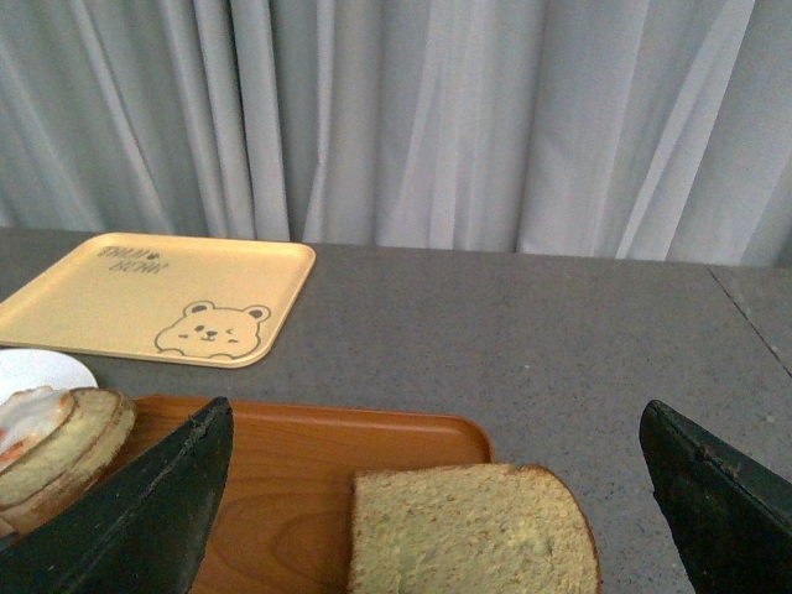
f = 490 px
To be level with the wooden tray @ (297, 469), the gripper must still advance 17.6 centimeters.
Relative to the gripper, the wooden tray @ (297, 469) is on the left.
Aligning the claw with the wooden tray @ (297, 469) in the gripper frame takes 8.2 centimeters to the left and 21.9 centimeters down.
